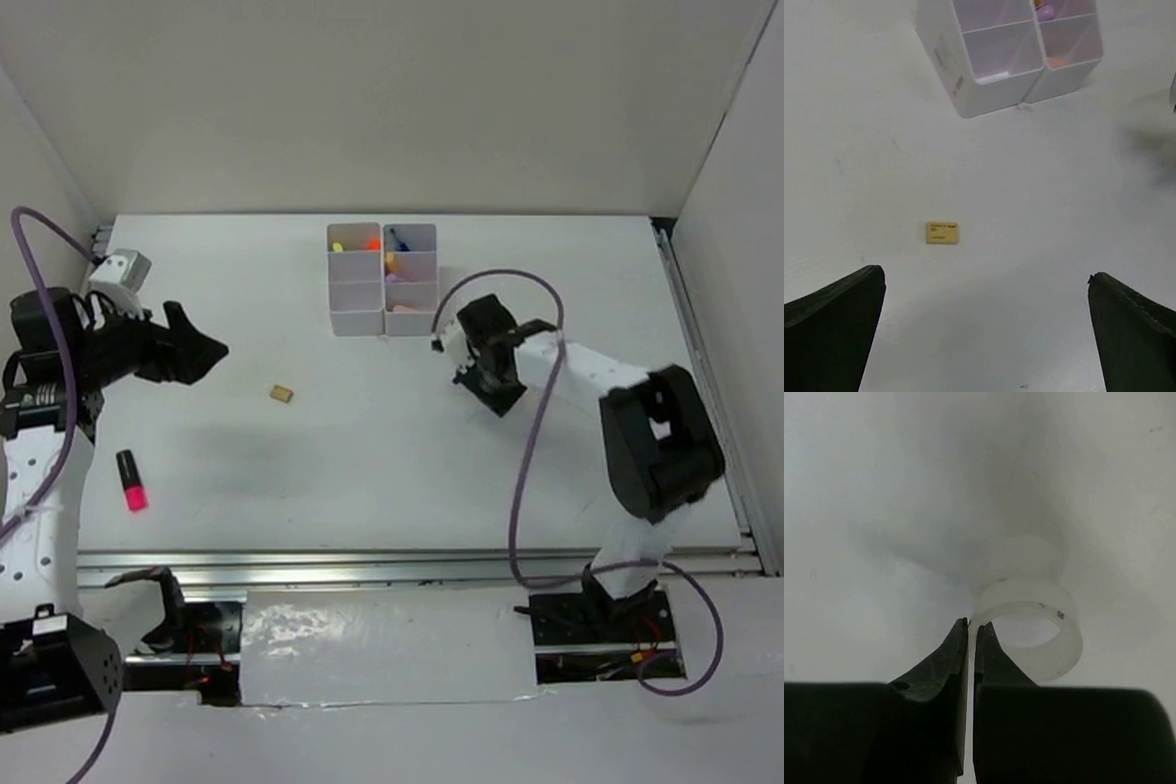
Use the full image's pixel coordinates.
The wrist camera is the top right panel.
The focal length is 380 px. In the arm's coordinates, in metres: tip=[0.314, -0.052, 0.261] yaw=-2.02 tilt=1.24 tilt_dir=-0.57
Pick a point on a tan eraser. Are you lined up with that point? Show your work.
Tan eraser: pixel (942, 232)
Going straight down, the gripper lands at: (909, 328)
Error right in the image ≈ 0.023 m
Error up in the image ≈ 0.099 m
Image right, in the arm's axes = (cos(yaw), sin(yaw)) = (cos(-2.02), sin(-2.02)) = (-0.434, -0.901)
Image up, in the arm's axes = (-sin(yaw), cos(yaw)) = (0.901, -0.434)
Move = error right × image right + error up × image up = 0.023 × (-0.434, -0.901) + 0.099 × (0.901, -0.434) = (0.079, -0.064) m
Goal = tip + move = (0.314, -0.052) + (0.079, -0.064) = (0.393, -0.116) m
Distance to move = √(0.079² + (-0.064)²) = 0.102 m
Lined up (within 0.02 m)? 0.102 ≥ 0.02, so no
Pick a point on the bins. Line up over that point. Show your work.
Bins: pixel (990, 88)
Going straight down, the gripper lands at: (909, 328)
Error right in the image ≈ 0.057 m
Error up in the image ≈ 0.253 m
Image right, in the arm's axes = (cos(yaw), sin(yaw)) = (cos(-2.02), sin(-2.02)) = (-0.434, -0.901)
Image up, in the arm's axes = (-sin(yaw), cos(yaw)) = (0.901, -0.434)
Move = error right × image right + error up × image up = 0.057 × (-0.434, -0.901) + 0.253 × (0.901, -0.434) = (0.203, -0.161) m
Goal = tip + move = (0.314, -0.052) + (0.203, -0.161) = (0.517, -0.213) m
Distance to move = √(0.203² + (-0.161)²) = 0.259 m
Lined up before moving (within 0.02 m)? 0.259 ≥ 0.02, so no
